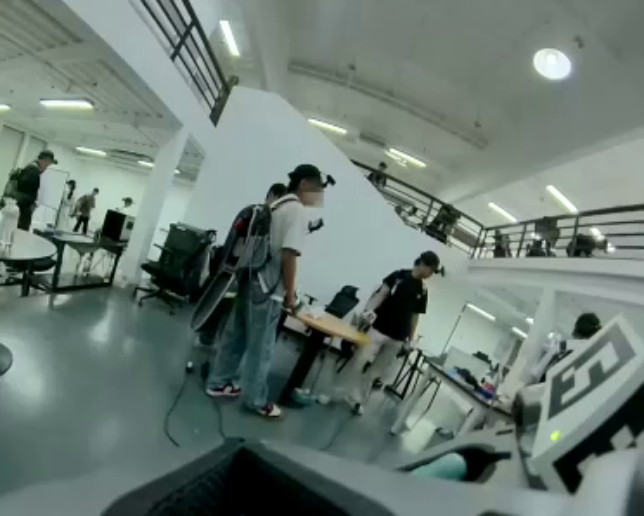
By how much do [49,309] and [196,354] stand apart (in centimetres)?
142.8

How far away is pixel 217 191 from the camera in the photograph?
3.76 m

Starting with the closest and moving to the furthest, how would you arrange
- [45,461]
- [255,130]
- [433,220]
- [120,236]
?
[45,461], [120,236], [255,130], [433,220]

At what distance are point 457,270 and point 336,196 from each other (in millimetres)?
2406

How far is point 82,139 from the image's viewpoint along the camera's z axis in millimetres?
3536

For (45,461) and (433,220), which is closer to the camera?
(45,461)

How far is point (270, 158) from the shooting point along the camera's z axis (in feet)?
12.73

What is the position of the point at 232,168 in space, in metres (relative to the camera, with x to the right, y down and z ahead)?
(-1.280, -1.395, 3.803)

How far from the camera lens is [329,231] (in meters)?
4.05

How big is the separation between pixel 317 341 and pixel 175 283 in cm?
191.2

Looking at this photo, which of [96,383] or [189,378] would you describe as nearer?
[96,383]

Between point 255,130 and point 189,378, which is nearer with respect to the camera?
point 189,378

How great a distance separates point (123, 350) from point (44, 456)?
1.13 m

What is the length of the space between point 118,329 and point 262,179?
2.90 metres

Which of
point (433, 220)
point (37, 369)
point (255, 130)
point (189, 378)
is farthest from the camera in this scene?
point (433, 220)

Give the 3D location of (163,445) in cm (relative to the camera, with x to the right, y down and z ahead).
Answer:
(-73.6, 91.7, 90.0)

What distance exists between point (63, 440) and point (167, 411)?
0.63 m

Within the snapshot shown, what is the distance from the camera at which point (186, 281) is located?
289.5 centimetres

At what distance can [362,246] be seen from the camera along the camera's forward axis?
4.17 m

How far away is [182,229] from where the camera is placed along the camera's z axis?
3.11 m

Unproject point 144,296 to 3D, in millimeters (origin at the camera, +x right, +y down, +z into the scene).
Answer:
(-2058, 400, 2568)

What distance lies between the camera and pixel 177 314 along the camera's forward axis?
2.75 m

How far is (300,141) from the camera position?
395.7 cm
